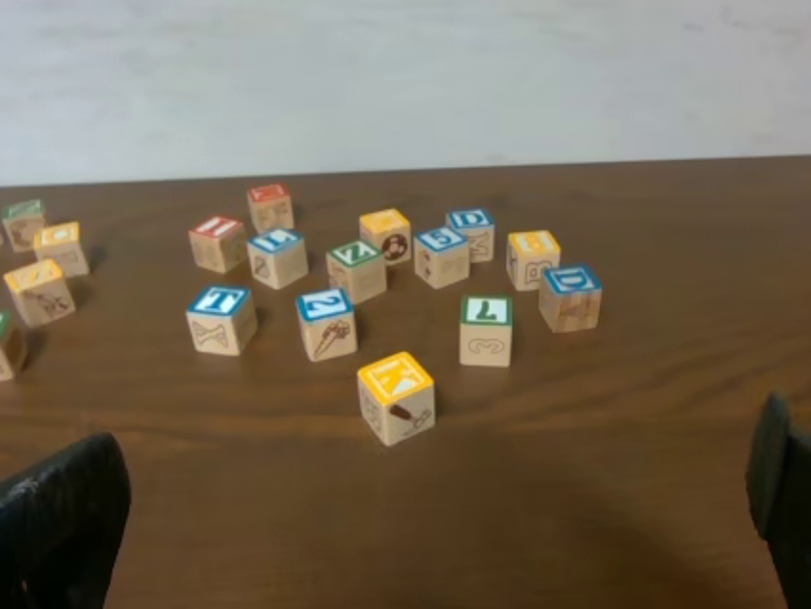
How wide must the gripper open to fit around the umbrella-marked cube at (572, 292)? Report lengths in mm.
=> 37 millimetres
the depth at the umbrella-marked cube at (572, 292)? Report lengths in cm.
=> 37.7 centimetres
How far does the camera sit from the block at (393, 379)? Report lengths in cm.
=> 30.9 centimetres
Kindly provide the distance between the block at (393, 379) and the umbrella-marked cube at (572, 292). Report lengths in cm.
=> 13.1 centimetres
